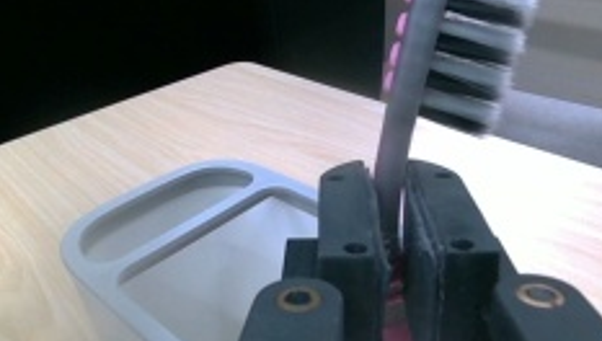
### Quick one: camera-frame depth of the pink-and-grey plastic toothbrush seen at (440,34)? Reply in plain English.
The pink-and-grey plastic toothbrush seen at (440,34) appears at a camera distance of 3.6 inches.

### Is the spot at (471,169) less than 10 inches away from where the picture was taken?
no

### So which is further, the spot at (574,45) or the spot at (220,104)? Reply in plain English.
Between the spot at (574,45) and the spot at (220,104), the more distant from the lens is the spot at (574,45).

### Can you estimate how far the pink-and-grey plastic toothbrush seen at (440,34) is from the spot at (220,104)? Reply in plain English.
Measured point to point, the spot at (220,104) and the pink-and-grey plastic toothbrush seen at (440,34) are 19.6 inches apart.

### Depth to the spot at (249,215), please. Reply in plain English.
The spot at (249,215) is at a depth of 8.1 inches.

